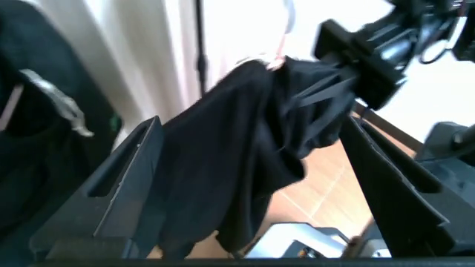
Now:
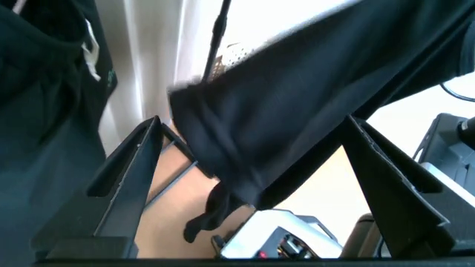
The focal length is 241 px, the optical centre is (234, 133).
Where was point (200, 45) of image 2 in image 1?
hidden
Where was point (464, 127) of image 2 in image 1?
[458, 140]
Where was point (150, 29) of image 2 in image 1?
[149, 70]
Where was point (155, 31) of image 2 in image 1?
[155, 71]
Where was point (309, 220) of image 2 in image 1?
[330, 232]
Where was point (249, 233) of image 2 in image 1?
[265, 247]
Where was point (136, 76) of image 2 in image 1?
[146, 111]
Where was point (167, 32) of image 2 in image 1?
[166, 69]
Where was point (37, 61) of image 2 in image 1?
[10, 155]
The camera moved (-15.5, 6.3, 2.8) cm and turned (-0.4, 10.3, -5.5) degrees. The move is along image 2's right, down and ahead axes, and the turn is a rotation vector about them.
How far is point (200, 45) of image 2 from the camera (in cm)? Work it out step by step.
Match in image 1: hidden, so can't triangulate
Depth by eye ~ 97.4 cm
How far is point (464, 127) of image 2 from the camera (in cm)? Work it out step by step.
Match in image 1: (458, 140)
Lens distortion: small
With the camera's turn undone = (458, 140) rotated by (0.4, -10.3, 5.5) degrees = (387, 154)
Parallax in x = 387 - 464 = -77 px
Pixels from centre = 387 - 234 = 153 px
Depth = (focal length * move right - pixels from centre * move ahead) / parallax = (241 * (-15.5) - 153 * 2.8) / (-77) = (-3735.5 - 428.4) / (-77) = -4163.9 / (-77) = 54.1 cm
